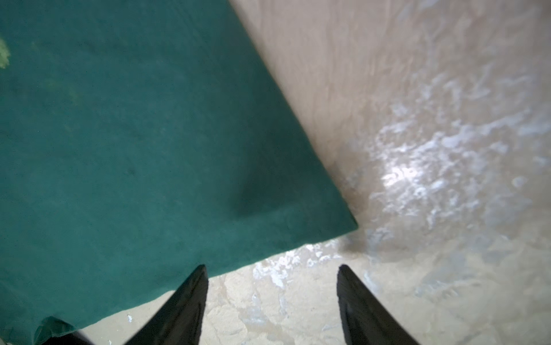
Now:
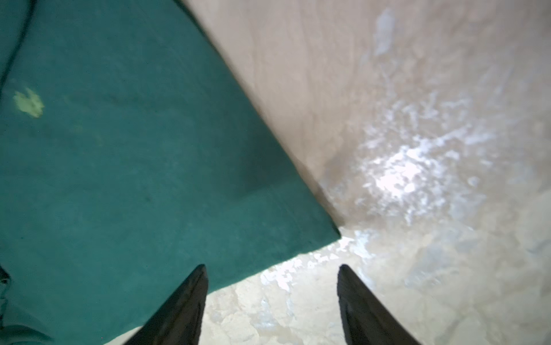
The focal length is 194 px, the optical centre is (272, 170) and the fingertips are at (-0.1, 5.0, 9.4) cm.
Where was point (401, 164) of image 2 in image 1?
[432, 154]
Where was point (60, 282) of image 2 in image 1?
[39, 255]
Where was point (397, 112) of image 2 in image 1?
[436, 88]
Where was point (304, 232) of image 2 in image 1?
[313, 219]
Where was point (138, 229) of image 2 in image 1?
[122, 205]
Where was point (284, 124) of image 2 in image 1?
[293, 95]
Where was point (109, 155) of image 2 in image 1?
[87, 117]
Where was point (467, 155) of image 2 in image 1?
[518, 150]
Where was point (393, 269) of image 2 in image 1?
[404, 275]
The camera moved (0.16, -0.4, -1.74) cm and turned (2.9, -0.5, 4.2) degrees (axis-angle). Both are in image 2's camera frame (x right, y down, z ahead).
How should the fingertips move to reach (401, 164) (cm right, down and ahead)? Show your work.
In image 1: (432, 154)
Lens distortion: small
Corrected for the turn = (432, 154) rotated by (-2.9, 0.5, -4.2) degrees = (433, 152)
Shift in x = 433 - 401 = 32 px
Pixels from centre = 433 - 272 = 161 px
Depth = (focal length * move right - pixels from centre * move ahead) / shift = (194 * 0.16 - 161 * (-1.74)) / 32 = (31.04 - (-280.14)) / 32 = 311.18 / 32 = 9.7 cm
Right of the camera = (x - centre x) * depth / focal length = (401 - 272) * 9.7 / 194 = 6.5 cm
Down from the camera = (y - centre y) * depth / focal length = (164 - 170) * 9.7 / 194 = -0.3 cm
From the fingertips = (right, down, depth) - fingertips = (6.5, -0.3, 9.7) - (-0.1, 5.0, 9.4) = (6.6, -5.3, 0.3) cm
Between the fingers? no
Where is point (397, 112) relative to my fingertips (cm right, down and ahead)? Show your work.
In image 1: (436, 88)
Lens distortion: small
Corrected for the turn = (436, 88) rotated by (-2.9, 0.5, -4.2) degrees = (429, 87)
Shift in x = 429 - 397 = 32 px
Pixels from centre = 429 - 272 = 157 px
Depth = (focal length * move right - pixels from centre * move ahead) / shift = (194 * 0.16 - 157 * (-1.74)) / 32 = (31.04 - (-273.18)) / 32 = 304.22 / 32 = 9.5 cm
Right of the camera = (x - centre x) * depth / focal length = (397 - 272) * 9.5 / 194 = 6.1 cm
Down from the camera = (y - centre y) * depth / focal length = (112 - 170) * 9.5 / 194 = -2.8 cm
From the fingertips = (right, down, depth) - fingertips = (6.1, -2.8, 9.5) - (-0.1, 5.0, 9.4) = (6.2, -7.8, 0.1) cm
Between the fingers? no
